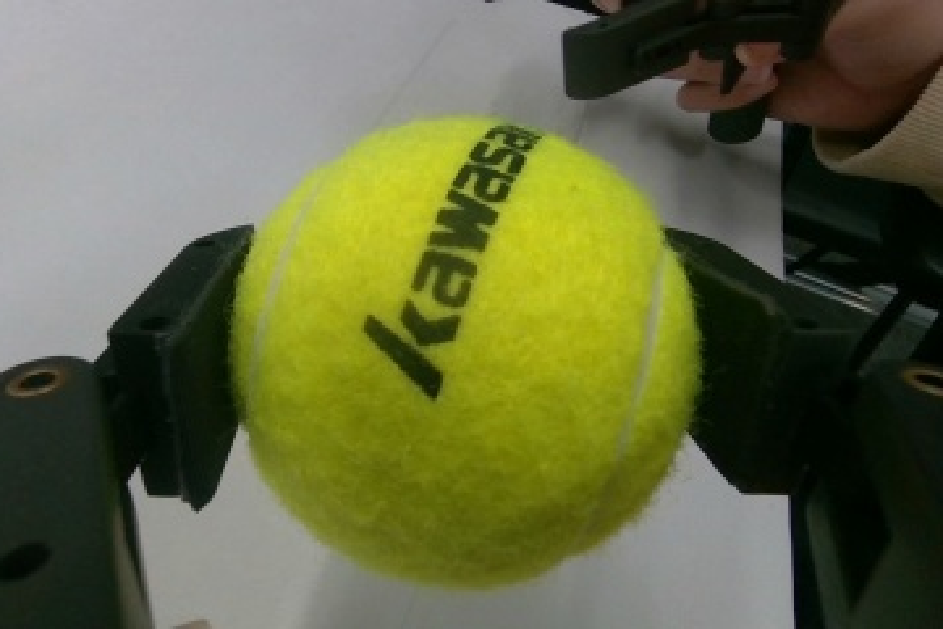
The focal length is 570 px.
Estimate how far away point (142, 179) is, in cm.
23.5
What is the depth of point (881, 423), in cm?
6.5
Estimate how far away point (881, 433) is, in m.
0.06
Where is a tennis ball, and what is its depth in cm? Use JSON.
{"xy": [467, 360], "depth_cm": 6.7}
